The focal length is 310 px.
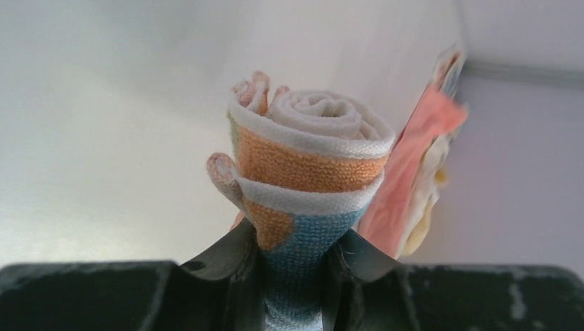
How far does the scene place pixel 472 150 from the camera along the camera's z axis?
2.553 ft

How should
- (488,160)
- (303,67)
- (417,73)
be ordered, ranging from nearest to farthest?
1. (303,67)
2. (417,73)
3. (488,160)

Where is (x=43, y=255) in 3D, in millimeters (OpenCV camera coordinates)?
(-173, 63, 216)

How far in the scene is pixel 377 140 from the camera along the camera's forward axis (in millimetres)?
92

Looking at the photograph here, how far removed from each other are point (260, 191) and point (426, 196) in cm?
66.4

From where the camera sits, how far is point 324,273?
96mm

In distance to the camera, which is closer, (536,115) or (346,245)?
(346,245)

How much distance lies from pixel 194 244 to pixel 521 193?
738mm

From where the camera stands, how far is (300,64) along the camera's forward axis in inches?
13.53

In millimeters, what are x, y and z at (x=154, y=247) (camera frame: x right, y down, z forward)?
(-124, 74, 279)

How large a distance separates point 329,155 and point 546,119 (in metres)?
0.858

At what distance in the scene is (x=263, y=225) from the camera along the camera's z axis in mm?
90

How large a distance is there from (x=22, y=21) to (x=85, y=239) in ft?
0.485

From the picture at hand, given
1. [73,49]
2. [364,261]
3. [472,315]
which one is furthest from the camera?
[73,49]

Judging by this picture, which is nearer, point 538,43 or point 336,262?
point 336,262

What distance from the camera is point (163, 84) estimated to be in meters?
0.240

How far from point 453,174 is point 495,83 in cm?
25.7

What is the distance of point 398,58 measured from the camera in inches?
20.07

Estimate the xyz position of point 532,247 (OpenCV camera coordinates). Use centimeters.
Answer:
(53.0, 18.0, 66.3)

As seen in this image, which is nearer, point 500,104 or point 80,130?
point 80,130

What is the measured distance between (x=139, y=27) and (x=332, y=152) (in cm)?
20.0

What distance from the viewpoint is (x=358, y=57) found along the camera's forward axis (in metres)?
0.423

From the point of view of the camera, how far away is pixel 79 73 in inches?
7.81
